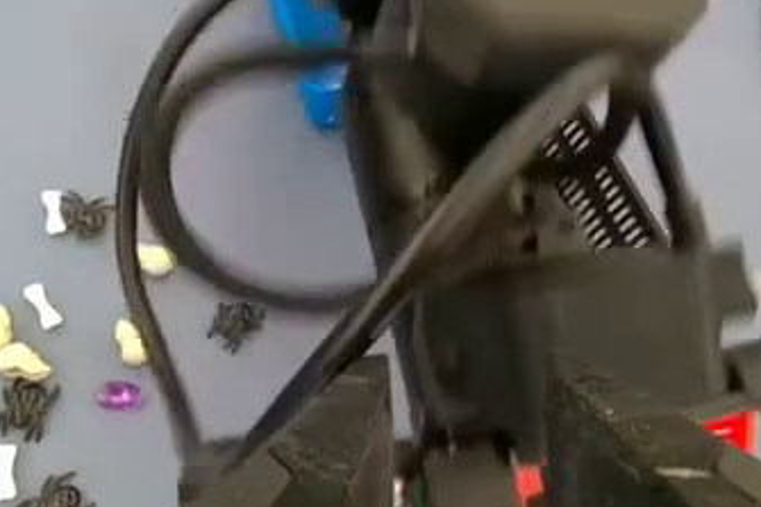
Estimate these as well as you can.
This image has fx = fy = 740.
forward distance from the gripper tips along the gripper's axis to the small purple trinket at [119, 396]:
22 cm
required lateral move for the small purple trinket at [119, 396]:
left
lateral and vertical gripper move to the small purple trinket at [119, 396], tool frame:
left: 15 cm, down: 13 cm
